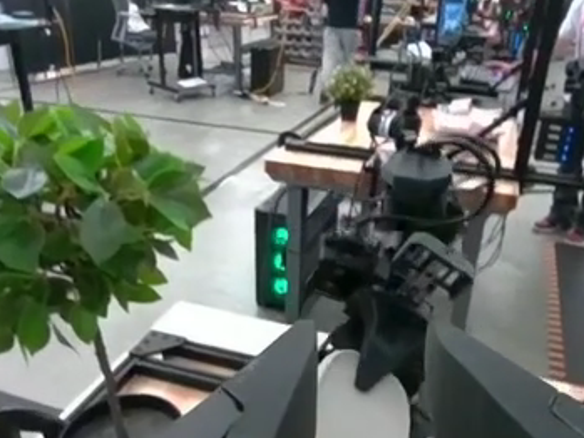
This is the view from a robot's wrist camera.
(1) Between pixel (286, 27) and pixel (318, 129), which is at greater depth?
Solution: pixel (286, 27)
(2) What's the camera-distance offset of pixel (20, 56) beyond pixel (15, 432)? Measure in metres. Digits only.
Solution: 3.57
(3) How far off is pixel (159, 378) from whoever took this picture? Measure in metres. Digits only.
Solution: 0.76
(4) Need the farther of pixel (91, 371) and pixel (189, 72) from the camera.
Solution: pixel (189, 72)
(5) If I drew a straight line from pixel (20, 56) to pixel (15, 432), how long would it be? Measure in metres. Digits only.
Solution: 4.19
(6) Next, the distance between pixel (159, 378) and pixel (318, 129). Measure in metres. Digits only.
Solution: 1.51
